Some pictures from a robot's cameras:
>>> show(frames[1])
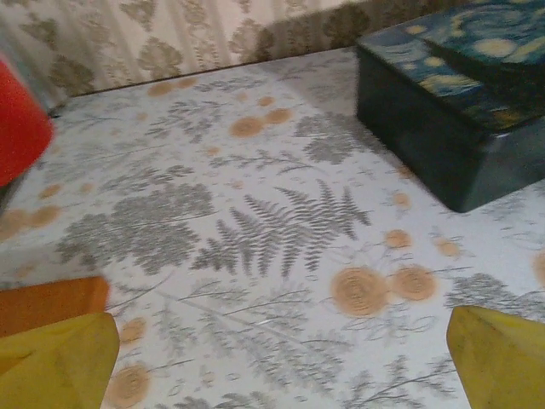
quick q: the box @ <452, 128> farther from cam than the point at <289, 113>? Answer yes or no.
no
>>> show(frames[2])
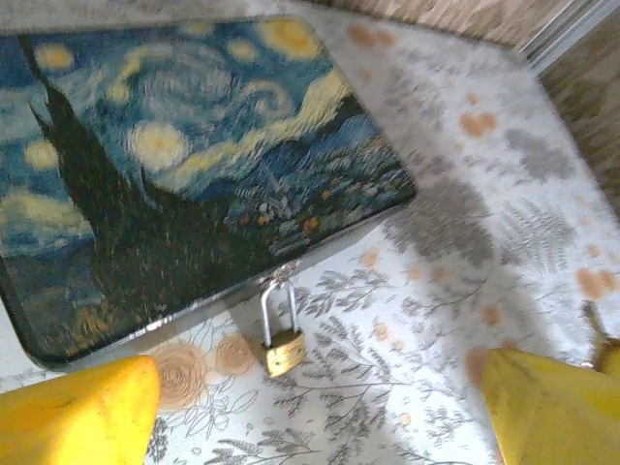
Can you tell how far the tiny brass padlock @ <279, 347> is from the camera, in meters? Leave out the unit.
0.247
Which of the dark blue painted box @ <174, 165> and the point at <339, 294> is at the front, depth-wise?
dark blue painted box @ <174, 165>
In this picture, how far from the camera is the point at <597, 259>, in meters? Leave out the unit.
0.474
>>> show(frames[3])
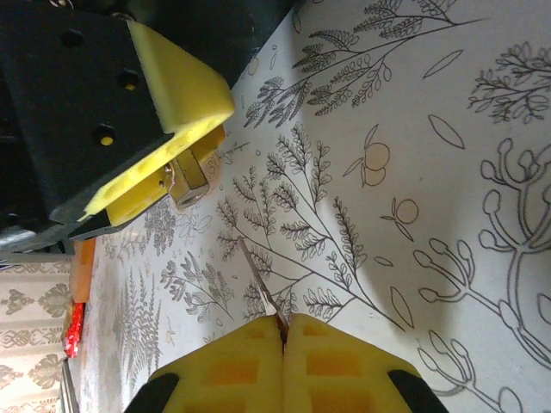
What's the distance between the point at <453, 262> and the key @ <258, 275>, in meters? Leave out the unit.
0.084
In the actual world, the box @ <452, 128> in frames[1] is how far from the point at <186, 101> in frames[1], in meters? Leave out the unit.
0.345
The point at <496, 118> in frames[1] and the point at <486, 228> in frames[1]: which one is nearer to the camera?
point at <496, 118> in frames[1]
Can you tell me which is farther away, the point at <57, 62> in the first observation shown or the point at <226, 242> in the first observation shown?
point at <57, 62> in the first observation shown
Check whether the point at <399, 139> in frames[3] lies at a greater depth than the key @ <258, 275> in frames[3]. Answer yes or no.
no
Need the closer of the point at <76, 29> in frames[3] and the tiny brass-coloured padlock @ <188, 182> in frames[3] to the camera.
point at <76, 29> in frames[3]
